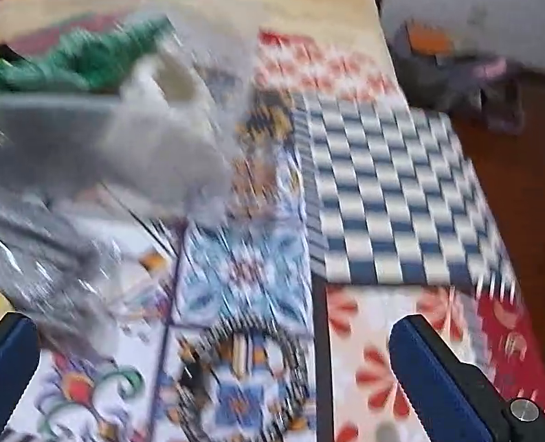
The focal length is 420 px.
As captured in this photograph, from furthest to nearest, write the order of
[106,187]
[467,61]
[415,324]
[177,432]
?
[467,61] → [106,187] → [177,432] → [415,324]

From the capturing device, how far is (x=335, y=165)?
0.901 feet

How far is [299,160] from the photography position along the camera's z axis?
10.76 inches

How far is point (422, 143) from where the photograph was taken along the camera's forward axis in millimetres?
303

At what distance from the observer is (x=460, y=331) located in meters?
0.200

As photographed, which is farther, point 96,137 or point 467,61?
point 467,61

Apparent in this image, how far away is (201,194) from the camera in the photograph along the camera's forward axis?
0.211 meters

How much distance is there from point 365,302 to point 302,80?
0.320 m

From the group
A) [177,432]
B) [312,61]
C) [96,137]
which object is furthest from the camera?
[312,61]

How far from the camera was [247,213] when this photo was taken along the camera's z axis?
0.238m

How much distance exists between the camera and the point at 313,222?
23.9cm

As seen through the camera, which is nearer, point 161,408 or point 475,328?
point 161,408

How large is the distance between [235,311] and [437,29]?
1513 millimetres

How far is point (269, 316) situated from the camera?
7.69 inches

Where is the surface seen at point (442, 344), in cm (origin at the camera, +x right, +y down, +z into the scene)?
(4.2, 3.0, 9.4)

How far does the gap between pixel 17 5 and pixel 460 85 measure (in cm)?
125.7

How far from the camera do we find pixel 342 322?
0.198 metres

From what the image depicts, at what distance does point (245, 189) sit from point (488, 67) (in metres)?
1.245

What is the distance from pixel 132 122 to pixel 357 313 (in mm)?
138

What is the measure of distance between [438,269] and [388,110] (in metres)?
0.154

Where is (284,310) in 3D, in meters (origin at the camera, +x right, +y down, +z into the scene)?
(0.006, 0.042, 0.198)

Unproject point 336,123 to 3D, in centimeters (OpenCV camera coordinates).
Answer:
(4.8, -7.2, 30.8)

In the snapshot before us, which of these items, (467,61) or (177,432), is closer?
(177,432)
